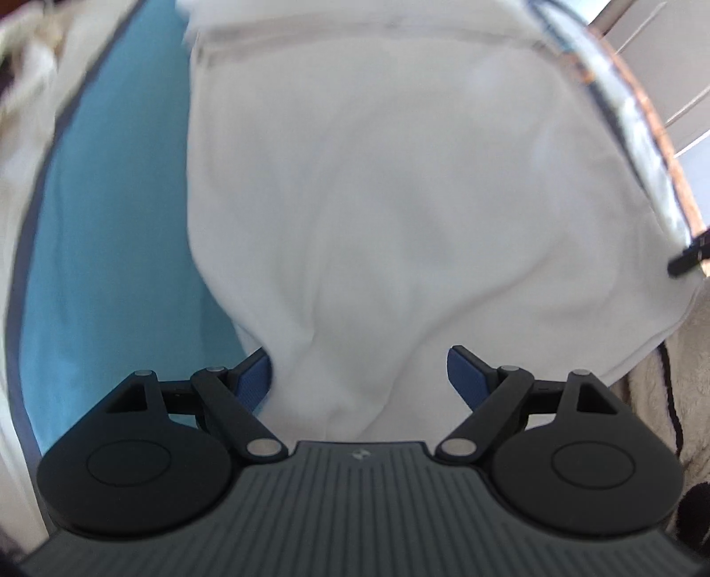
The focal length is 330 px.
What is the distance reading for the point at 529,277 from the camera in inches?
11.07

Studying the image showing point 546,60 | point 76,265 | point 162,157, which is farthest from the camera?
point 546,60

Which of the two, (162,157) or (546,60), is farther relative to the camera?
(546,60)

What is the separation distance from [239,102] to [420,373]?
30.4 centimetres

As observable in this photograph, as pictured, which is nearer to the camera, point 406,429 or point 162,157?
point 406,429

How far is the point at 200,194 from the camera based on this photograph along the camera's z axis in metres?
0.256

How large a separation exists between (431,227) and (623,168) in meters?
0.386

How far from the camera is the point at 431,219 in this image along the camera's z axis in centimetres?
27.8

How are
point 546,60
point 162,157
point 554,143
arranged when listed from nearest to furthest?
point 162,157
point 554,143
point 546,60

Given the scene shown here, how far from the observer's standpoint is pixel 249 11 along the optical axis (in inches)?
12.85

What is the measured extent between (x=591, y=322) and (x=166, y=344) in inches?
15.93

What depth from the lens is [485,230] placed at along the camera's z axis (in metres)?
0.286

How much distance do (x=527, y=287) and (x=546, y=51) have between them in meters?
0.511

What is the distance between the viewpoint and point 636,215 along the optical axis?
1.153ft

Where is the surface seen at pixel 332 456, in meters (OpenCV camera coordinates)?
(-0.006, 0.038, 0.060)

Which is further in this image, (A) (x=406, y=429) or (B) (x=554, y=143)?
(B) (x=554, y=143)

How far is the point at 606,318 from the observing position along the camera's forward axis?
11.51 inches

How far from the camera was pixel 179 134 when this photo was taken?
283mm

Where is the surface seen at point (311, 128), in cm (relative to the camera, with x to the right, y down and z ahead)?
(-4.5, -13.7, 29.0)

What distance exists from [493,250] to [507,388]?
214 millimetres

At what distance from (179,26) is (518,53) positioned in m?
0.536

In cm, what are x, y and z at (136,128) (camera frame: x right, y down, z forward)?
(-24.2, -15.8, 27.5)

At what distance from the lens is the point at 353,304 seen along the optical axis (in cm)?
24.8
